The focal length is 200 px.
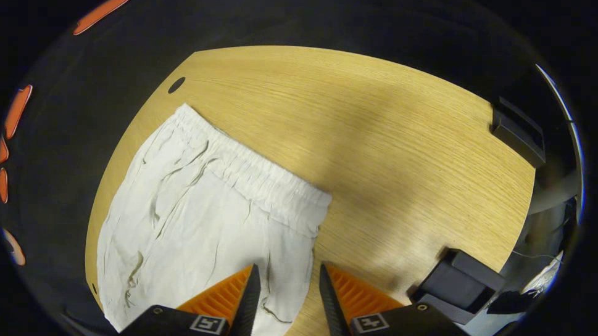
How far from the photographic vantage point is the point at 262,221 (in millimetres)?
154

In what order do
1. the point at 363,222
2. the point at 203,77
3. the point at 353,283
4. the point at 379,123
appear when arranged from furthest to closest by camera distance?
the point at 203,77, the point at 379,123, the point at 363,222, the point at 353,283

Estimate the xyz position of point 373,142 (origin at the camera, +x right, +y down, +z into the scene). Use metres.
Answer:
(0.064, -0.026, 0.161)

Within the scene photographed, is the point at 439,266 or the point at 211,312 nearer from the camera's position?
the point at 211,312

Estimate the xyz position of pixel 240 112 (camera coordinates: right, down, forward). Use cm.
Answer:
(-7.0, -7.8, 22.6)

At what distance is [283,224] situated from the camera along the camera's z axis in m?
0.15

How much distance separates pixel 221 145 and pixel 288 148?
0.08 meters

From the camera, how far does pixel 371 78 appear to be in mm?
191

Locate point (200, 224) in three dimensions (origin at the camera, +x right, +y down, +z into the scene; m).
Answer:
(-0.096, 0.062, 0.169)

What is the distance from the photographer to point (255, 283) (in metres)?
0.11

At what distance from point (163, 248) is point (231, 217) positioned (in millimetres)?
110

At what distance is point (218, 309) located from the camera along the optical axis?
0.230ft

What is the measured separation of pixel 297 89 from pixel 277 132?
7.0 centimetres

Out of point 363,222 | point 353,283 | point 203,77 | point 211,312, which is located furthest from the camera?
point 203,77

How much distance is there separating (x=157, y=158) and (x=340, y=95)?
26.4 cm

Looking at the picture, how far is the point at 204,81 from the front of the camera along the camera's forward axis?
304mm

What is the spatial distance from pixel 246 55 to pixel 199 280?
392mm

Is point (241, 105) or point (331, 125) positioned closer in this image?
point (331, 125)

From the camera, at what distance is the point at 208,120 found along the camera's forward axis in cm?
24.0

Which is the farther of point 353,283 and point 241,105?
point 241,105

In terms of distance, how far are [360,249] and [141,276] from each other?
0.915 ft

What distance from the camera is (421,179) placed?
0.14 m

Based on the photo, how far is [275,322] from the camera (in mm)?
114
